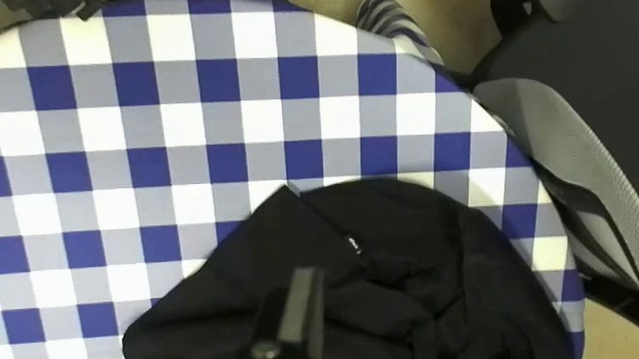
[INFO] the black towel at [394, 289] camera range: 68.3 centimetres
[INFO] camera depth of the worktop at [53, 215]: 66.5 centimetres
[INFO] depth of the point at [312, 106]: 63.8 centimetres
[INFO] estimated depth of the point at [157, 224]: 67.0 centimetres
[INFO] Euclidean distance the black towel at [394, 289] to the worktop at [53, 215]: 38.1 centimetres
